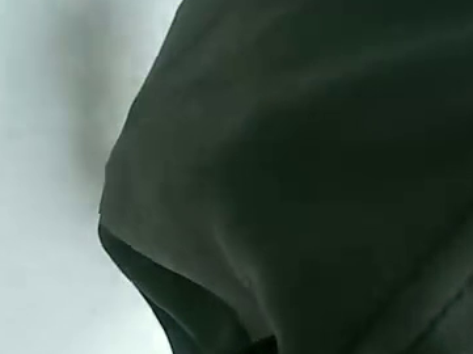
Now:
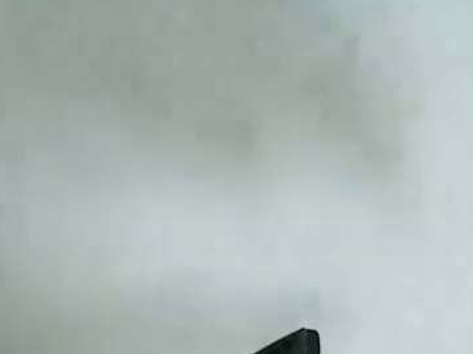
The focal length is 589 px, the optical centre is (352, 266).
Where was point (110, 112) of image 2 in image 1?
out of view
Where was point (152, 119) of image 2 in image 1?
out of view
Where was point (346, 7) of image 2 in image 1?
out of view
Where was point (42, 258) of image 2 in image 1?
out of view
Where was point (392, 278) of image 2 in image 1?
out of view
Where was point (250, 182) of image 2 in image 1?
out of view
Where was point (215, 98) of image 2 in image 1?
out of view
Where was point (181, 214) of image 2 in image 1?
out of view
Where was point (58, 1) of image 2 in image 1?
out of view
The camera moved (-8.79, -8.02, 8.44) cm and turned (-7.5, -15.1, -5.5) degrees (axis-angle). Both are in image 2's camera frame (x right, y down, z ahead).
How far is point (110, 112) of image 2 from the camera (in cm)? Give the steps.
In image 1: out of view, so can't triangulate
Estimated depth ≈ 15.6 cm
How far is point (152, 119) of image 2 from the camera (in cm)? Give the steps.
In image 1: out of view, so can't triangulate
Estimated depth ≈ 15.6 cm
